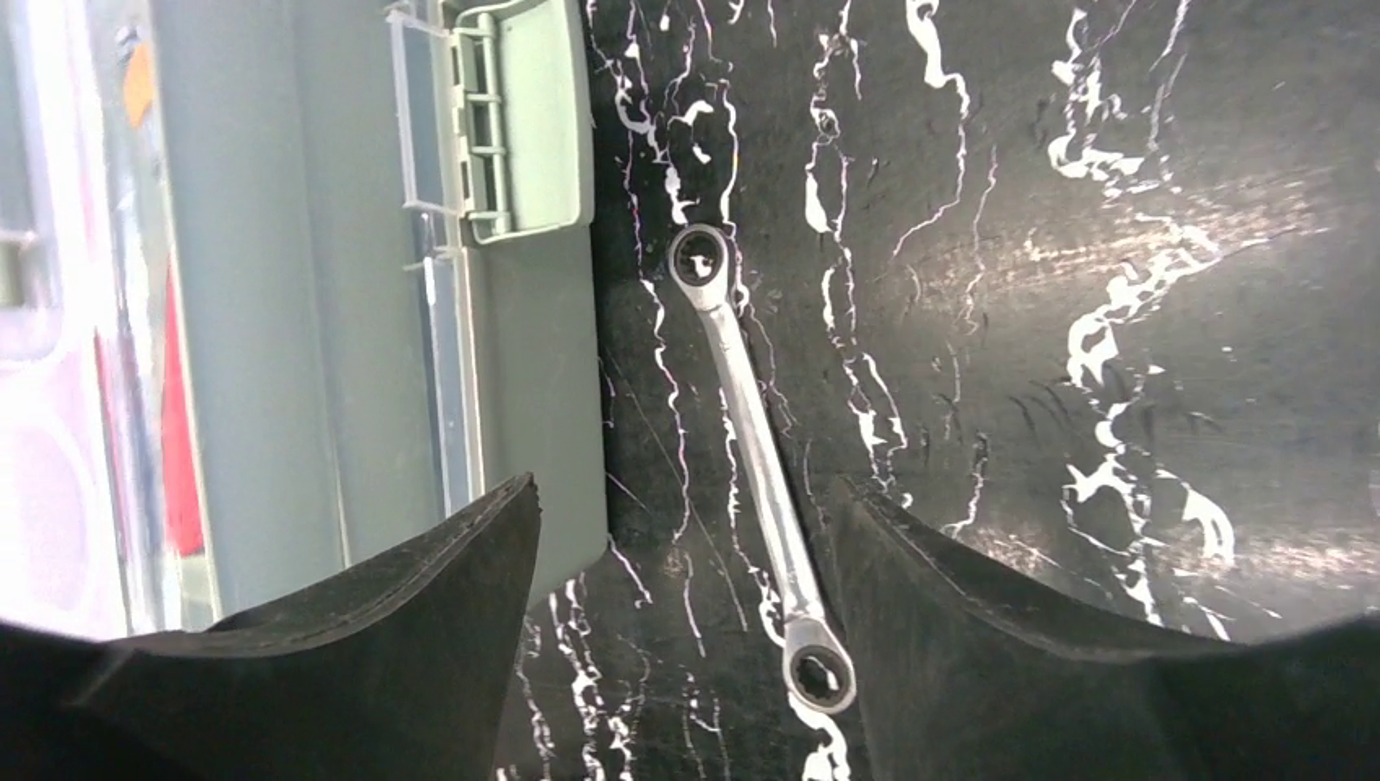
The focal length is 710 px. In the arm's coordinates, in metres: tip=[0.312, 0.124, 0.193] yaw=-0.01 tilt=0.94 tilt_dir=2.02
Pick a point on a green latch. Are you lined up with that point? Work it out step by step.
Green latch: pixel (521, 122)
Where the gripper would land if lowered straight down: (885, 413)
Offset right in the picture ≈ -0.114 m
Offset up in the picture ≈ 0.116 m
Picture right, in the arm's axes = (cos(yaw), sin(yaw)) = (cos(-0.01), sin(-0.01)) = (1.000, -0.010)
Picture up, in the arm's axes = (-sin(yaw), cos(yaw)) = (0.010, 1.000)
Move = offset right · picture right + offset up · picture up = -0.114 · (1.000, -0.010) + 0.116 · (0.010, 1.000) = (-0.113, 0.117) m
Target = tip + move = (0.312, 0.124) + (-0.113, 0.117) = (0.199, 0.241) m
Length of the move = √((-0.113)² + 0.117²) = 0.163 m
Lined up (within 0.02 m)? 0.163 ≥ 0.02, so no
